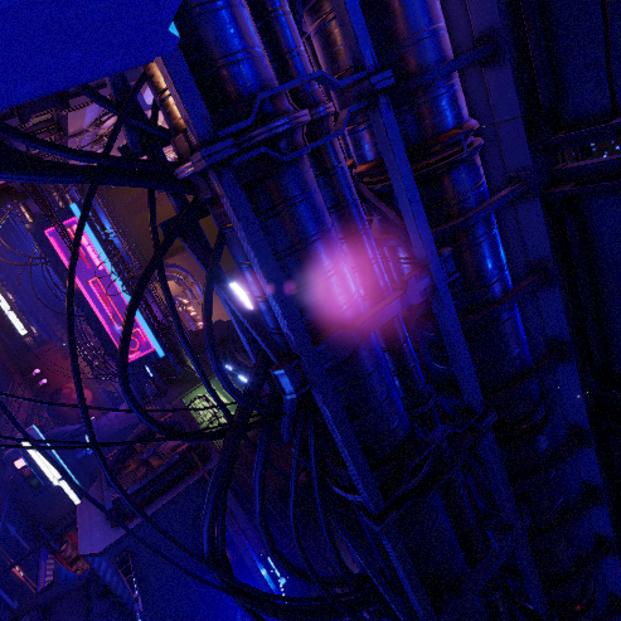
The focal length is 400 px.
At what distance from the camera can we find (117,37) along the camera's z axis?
1677 millimetres

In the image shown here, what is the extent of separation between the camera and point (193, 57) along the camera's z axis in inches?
149

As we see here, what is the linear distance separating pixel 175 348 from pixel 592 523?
1205 inches

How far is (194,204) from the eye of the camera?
4.86 meters

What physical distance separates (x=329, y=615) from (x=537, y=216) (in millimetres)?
7114

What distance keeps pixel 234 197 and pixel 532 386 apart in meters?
6.23

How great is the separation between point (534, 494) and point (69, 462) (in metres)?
34.4

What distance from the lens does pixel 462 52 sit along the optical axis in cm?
593

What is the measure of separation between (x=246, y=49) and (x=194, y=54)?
0.55m

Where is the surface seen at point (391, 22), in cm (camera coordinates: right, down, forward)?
(99, -360, 492)

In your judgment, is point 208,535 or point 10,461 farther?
point 10,461

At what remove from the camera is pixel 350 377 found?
5.34 metres

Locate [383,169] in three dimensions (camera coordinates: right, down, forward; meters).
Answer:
(1.02, -2.03, 5.75)

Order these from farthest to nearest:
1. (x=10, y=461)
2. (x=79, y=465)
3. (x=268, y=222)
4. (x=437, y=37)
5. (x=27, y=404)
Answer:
(x=27, y=404), (x=79, y=465), (x=10, y=461), (x=437, y=37), (x=268, y=222)

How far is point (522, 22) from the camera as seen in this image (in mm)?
5364

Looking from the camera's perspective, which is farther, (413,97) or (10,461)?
(10,461)

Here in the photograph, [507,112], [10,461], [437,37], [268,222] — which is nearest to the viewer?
[268,222]

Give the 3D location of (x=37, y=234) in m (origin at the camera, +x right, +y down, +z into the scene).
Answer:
(-20.74, -5.75, 28.62)

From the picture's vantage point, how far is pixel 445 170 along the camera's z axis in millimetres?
5645

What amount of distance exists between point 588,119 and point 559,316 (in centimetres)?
309

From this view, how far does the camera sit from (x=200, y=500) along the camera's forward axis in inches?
654

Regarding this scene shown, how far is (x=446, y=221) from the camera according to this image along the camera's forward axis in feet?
19.5

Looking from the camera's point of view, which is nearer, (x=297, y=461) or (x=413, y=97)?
(x=413, y=97)
